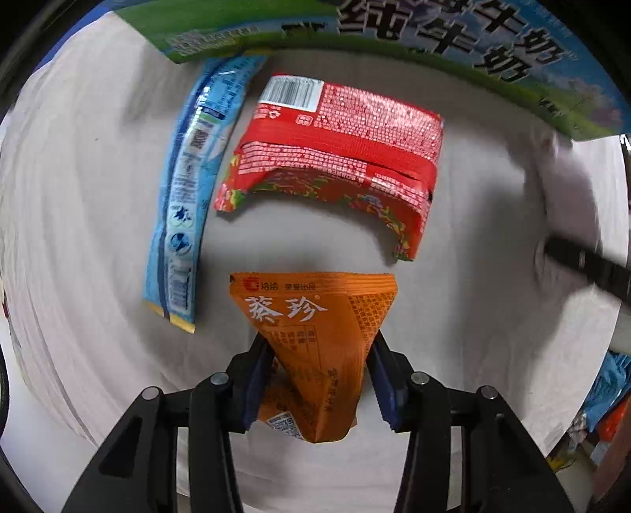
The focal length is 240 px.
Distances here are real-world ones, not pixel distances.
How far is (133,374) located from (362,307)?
0.809ft

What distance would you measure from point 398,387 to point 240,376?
55 millimetres

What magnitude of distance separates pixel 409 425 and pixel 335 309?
5.1 cm

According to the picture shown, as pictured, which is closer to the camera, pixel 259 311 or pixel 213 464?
pixel 213 464

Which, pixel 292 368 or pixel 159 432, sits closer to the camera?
pixel 159 432

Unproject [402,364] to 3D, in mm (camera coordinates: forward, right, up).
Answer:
(85, 34, -37)

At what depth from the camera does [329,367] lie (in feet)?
0.274

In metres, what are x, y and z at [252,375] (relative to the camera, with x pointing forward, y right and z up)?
(0.078, -0.023, -0.038)

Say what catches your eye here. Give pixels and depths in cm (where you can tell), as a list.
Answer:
- red snack packet (339,158)
- white cloth (79,197)
- dark bar (591,268)
- orange snack packet (315,339): 8.6 cm
- long blue packet (193,190)

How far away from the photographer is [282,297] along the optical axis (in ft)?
0.301

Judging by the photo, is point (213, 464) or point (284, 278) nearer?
point (213, 464)

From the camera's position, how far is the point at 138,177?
15.2 centimetres

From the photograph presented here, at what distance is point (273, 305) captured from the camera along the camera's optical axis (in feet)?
0.296

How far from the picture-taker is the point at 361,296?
9.6 cm

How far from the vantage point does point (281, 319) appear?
8.9 cm

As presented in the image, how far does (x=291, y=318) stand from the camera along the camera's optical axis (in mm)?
89

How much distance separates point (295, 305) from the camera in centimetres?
9.1

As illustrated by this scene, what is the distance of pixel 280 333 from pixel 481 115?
0.746ft
